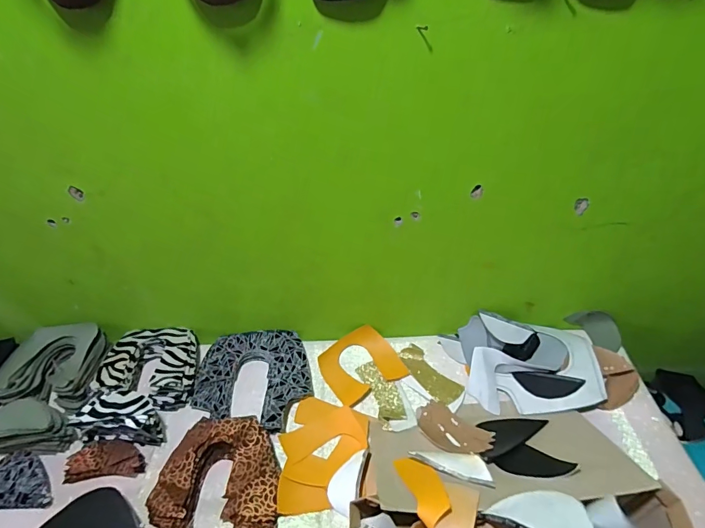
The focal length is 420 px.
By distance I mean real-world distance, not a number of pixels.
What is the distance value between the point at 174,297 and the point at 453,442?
0.513 m

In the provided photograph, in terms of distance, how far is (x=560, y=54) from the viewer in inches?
18.72

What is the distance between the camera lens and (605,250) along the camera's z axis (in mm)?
665

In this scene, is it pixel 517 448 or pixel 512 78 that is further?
pixel 517 448

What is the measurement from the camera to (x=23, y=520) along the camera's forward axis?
1.830ft

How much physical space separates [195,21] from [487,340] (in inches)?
25.07

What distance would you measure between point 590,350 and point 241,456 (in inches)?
22.63

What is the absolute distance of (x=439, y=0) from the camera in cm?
43.3

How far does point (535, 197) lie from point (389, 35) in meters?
0.299

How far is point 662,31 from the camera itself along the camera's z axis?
464 millimetres

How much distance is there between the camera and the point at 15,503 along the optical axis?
1.873ft

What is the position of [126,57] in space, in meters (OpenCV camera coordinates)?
(-0.261, -0.237, 0.469)

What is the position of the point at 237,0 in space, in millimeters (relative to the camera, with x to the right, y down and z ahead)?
(-120, -274, 428)

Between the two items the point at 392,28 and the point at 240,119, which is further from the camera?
the point at 240,119

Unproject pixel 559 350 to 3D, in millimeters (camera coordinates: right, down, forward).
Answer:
(337, 141, 695)

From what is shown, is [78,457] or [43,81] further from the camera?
[78,457]

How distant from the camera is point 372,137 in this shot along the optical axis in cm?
52.7

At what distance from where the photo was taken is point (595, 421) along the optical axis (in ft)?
2.091

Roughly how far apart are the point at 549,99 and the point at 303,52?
296 millimetres

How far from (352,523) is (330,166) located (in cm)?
42.6

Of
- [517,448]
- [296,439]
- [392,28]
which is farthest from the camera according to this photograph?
[296,439]

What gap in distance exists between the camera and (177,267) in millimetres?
667

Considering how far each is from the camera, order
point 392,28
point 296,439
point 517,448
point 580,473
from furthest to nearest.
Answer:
point 296,439 → point 517,448 → point 580,473 → point 392,28
